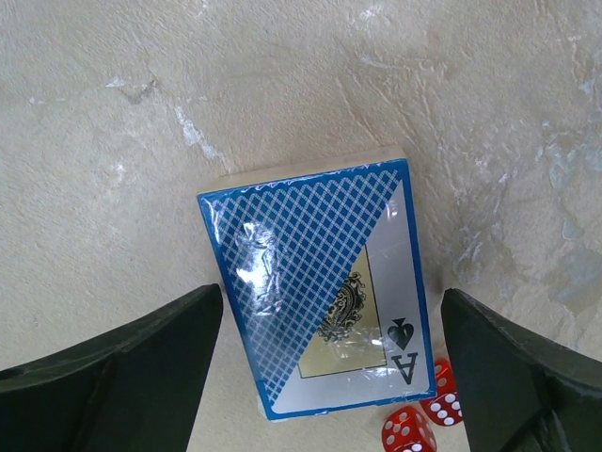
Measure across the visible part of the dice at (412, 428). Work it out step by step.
Actual span ~ 2.0 cm
Opposite edges: (383, 428), (430, 428)
Span in the image = 430 - 383 = 47 px
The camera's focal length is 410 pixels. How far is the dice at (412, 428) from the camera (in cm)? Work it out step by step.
Distance from the camera = focal length * actual span / span in the image = 410 * 2.0 / 47 = 17.4 cm
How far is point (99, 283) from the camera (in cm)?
15.5
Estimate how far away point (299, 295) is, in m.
0.133
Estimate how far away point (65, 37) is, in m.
0.125
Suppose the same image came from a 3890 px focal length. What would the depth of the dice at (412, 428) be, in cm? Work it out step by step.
Distance from the camera = focal length * actual span / span in the image = 3890 * 2.0 / 47 = 165.5 cm
